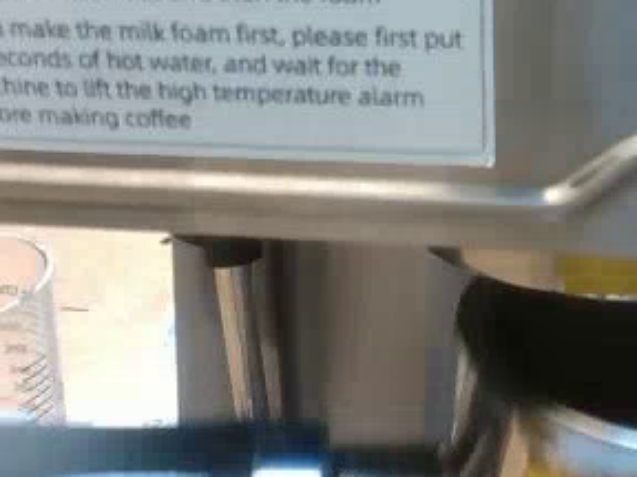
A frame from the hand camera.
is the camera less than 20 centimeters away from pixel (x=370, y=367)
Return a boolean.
false
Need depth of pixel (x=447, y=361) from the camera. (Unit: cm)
29.1
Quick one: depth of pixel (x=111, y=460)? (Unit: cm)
21.9
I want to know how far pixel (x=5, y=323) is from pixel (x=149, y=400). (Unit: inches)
6.0
